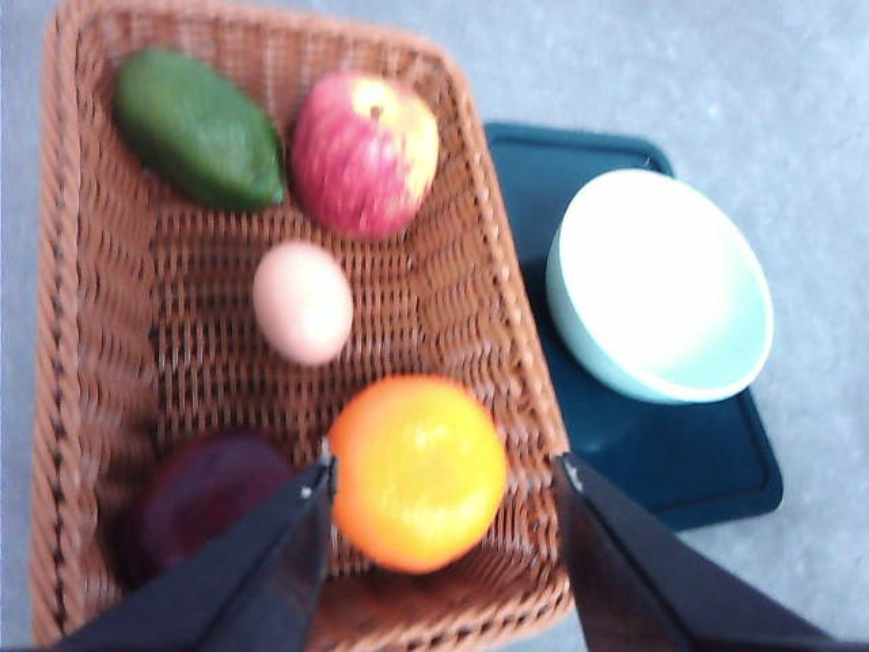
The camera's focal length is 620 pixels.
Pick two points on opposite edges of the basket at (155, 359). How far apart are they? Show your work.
Real size ≈ 19.6 cm
Edges: (40, 320), (534, 330)
Apparent size = √((534 - 40)² + (330 - 320)²) = 494 px
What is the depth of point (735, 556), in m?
0.360
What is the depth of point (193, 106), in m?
0.268
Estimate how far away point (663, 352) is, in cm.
38.3
